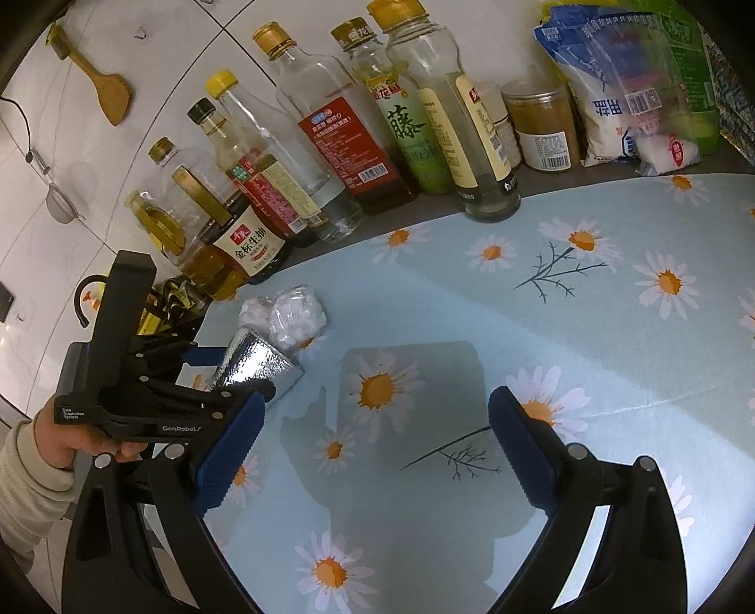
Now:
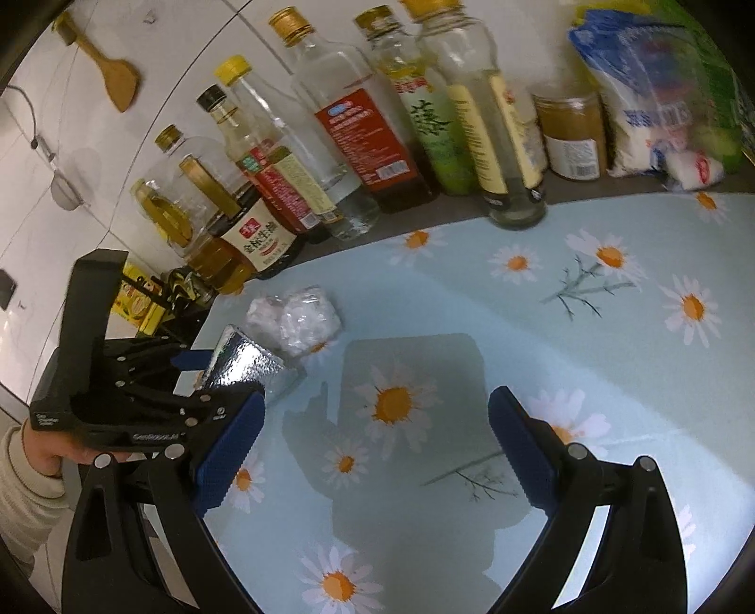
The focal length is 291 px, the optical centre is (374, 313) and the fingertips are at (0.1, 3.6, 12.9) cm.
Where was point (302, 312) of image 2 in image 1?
[289, 309]
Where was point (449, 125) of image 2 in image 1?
[423, 127]
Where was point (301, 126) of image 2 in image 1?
[286, 135]
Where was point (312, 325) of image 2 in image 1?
[300, 321]
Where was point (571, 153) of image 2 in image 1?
[542, 146]
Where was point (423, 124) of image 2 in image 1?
[400, 128]
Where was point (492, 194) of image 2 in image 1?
[465, 189]
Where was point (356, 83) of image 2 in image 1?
[336, 92]
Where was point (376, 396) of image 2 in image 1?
[361, 383]
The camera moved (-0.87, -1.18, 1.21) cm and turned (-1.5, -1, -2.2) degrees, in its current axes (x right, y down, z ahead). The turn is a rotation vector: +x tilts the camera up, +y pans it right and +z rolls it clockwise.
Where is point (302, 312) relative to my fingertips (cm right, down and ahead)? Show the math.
Match in image 1: (289, 309)
Lens distortion: small
With the camera's turn undone = (289, 309) rotated by (1.5, 1, 2.2) degrees = (295, 298)
Shift in y = 298 − 312 = -14 px
Pixels from centre = 298 − 313 = -15 px
Depth = (focal length × move down − pixels from centre × move ahead) ÷ shift = (291 × (-1.18) − (-15) × 1.21) ÷ (-14) = (-343.38 − (-18.15)) ÷ (-14) = -325.23 ÷ (-14) = 23.2 cm
Right of the camera ≈ -5.9 cm
Down from the camera ≈ 0.0 cm
Offset = (right, down, depth) − fingertips = (-5.9, 0.0, 23.2) − (0.1, 3.6, 12.9) = (-6.0, -3.6, 10.3) cm
Between the fingers? no
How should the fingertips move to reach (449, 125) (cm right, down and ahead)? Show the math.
Match in image 1: (423, 127)
Lens distortion: too large to triangulate
Depth by eye ≈ 21.3 cm
Right of the camera ≈ 6.7 cm
Down from the camera ≈ -16.7 cm
Offset = (right, down, depth) − fingertips = (6.7, -16.7, 21.3) − (0.1, 3.6, 12.9) = (6.6, -20.3, 8.4) cm
Between the fingers? no
